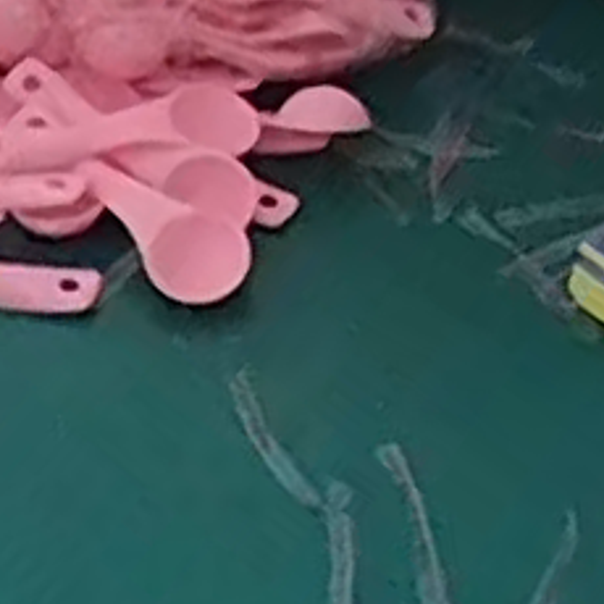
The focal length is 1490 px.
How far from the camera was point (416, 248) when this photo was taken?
1.832 ft

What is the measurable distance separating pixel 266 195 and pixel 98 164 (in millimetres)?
66

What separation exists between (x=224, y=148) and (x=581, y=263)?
145 mm

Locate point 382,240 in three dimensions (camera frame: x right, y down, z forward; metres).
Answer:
(0.030, -0.023, 0.563)

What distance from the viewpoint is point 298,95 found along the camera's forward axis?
1.940ft

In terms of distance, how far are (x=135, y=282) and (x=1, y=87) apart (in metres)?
0.106

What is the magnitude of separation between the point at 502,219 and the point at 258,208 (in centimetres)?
9.3

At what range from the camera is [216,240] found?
54.1cm

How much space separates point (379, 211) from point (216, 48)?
0.312 feet

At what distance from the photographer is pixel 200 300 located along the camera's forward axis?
534 millimetres

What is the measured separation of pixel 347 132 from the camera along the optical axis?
583 millimetres

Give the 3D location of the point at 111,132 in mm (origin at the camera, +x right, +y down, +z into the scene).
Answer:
(-73, -65, 570)

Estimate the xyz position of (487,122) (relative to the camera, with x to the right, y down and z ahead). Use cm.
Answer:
(7.6, -7.4, 60.7)

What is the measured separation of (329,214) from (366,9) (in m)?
0.095

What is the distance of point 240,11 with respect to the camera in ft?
1.915

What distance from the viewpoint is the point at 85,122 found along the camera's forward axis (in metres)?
0.573

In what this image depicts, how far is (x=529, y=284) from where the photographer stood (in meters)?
0.541

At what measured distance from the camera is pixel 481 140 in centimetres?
59.7
